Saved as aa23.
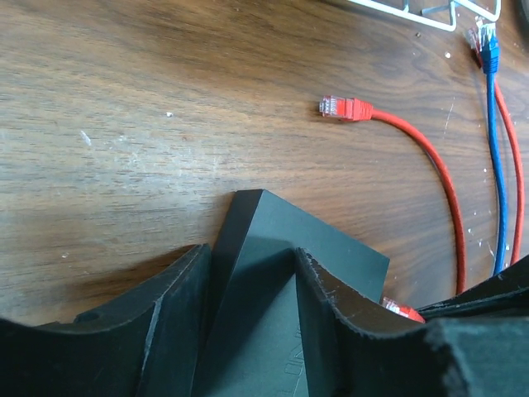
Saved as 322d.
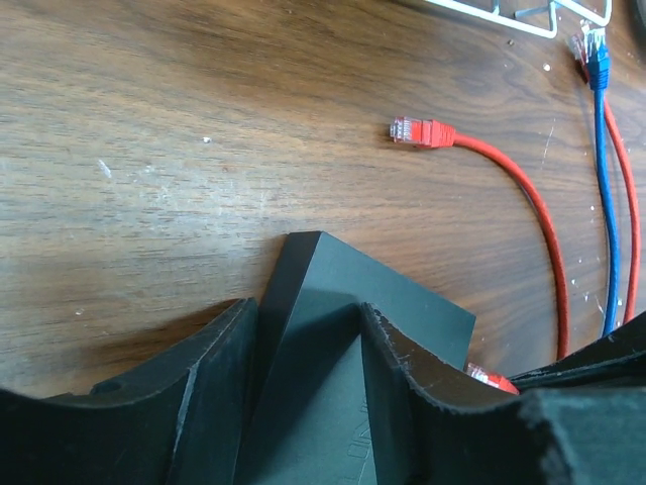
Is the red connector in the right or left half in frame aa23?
Right.

